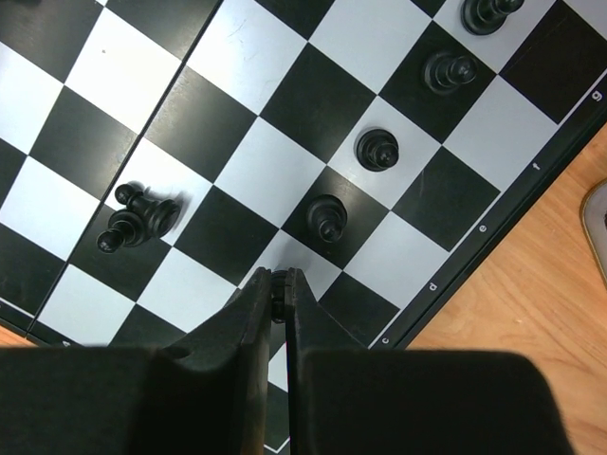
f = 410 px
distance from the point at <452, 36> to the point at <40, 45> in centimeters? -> 14.7 centimeters
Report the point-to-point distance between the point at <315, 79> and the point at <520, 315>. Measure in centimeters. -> 14.8 centimeters
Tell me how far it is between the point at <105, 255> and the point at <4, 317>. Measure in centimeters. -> 5.6 centimeters
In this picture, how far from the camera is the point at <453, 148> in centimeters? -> 15.6 centimeters
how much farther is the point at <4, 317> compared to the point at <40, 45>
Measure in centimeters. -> 3.1 centimeters
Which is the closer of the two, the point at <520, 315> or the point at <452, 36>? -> The point at <452, 36>
